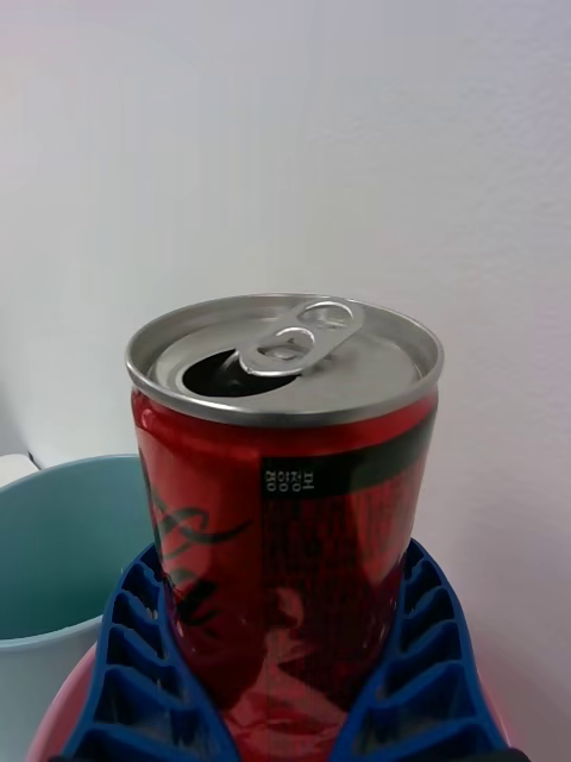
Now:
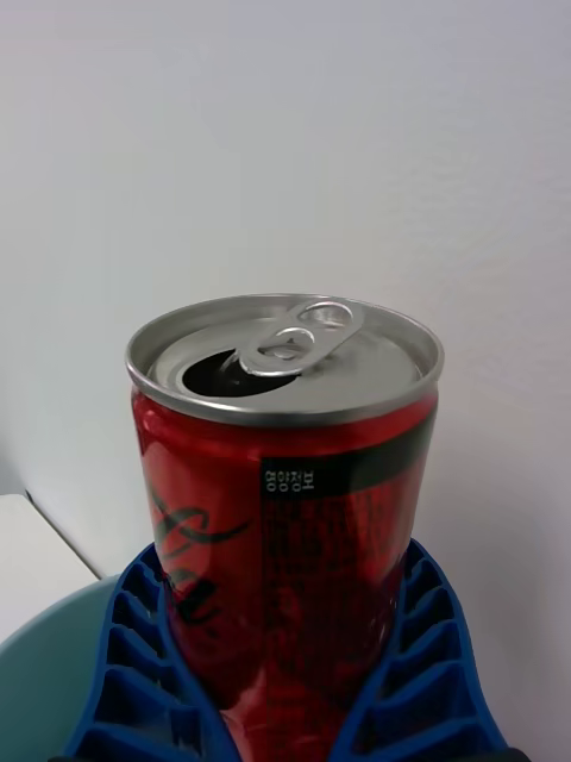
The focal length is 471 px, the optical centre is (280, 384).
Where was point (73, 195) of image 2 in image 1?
[67, 177]
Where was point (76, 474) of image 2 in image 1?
[68, 421]
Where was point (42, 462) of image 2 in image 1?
[41, 417]
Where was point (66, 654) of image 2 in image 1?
[41, 514]
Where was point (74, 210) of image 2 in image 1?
[68, 188]
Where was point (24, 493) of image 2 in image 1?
[26, 453]
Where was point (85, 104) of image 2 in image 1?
[76, 105]
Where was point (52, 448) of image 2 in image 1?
[50, 400]
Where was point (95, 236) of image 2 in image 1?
[83, 207]
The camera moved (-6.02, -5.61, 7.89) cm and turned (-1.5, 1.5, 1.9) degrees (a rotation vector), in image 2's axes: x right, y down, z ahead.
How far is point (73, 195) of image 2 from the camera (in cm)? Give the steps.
In image 1: (67, 177)
Lens distortion: small
Corrected for the turn = (67, 177) rotated by (1.5, -1.5, -1.9) degrees = (42, 167)
Parallax in x = 42 - 73 = -31 px
Pixels from centre = 42 - 280 = -238 px
Depth = (focal length * move right - pixels from centre * move ahead) / parallax = (471 * (-6.02) - (-238) * 7.89) / (-31) = (-2835.42 - (-1877.82)) / (-31) = -957.6 / (-31) = 30.9 cm
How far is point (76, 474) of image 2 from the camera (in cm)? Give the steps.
In image 1: (68, 421)
Lens distortion: small
Corrected for the turn = (68, 421) rotated by (1.5, -1.5, -1.9) degrees = (55, 416)
Parallax in y = 416 - 474 = -58 px
Pixels from centre = 416 - 384 = 32 px
Depth = (focal length * move down - pixels from centre * move ahead) / parallax = (471 * (-5.61) - 32 * 7.89) / (-58) = (-2642.31 - 252.48) / (-58) = -2894.79 / (-58) = 49.9 cm
